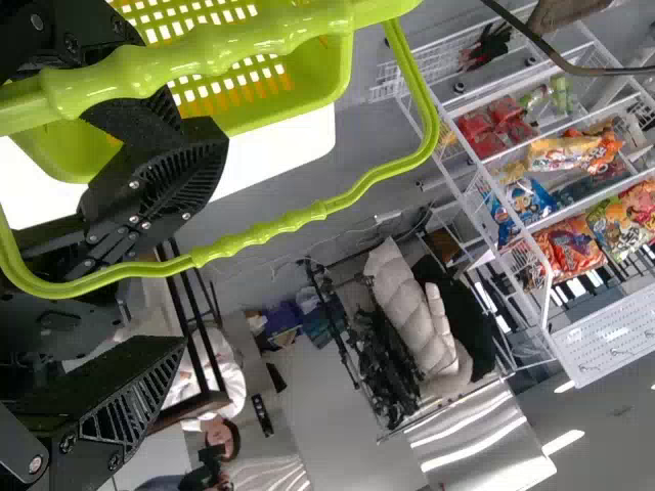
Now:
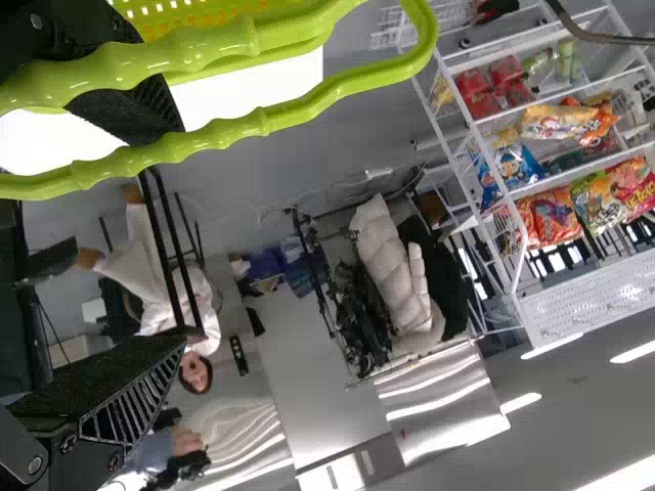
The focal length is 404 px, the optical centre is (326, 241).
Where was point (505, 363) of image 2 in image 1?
[539, 399]
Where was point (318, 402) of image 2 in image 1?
[348, 458]
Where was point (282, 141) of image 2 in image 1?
[292, 195]
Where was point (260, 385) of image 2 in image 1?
[286, 443]
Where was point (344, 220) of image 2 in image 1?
[357, 266]
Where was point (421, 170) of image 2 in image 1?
[428, 209]
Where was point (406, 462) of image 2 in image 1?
out of view
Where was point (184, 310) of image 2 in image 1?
[207, 373]
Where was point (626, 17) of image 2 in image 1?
[612, 49]
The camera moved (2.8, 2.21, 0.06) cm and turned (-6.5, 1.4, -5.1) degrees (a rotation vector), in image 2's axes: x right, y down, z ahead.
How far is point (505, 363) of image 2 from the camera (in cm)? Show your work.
Match in image 1: (539, 399)
Lens distortion: small
Without the rotation = (539, 399) rotated by (6.5, -1.4, 5.1) degrees = (507, 363)
Parallax in x = 507 − 505 = 2 px, too small to triangulate
Estimated depth ≈ 751.5 cm
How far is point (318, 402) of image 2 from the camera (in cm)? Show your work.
Match in image 1: (348, 458)
Lens distortion: small
Without the rotation = (348, 458) rotated by (6.5, -1.4, 5.1) degrees = (321, 403)
Parallax in x = 321 − 318 = 3 px, too small to triangulate
Estimated depth ≈ 437.2 cm
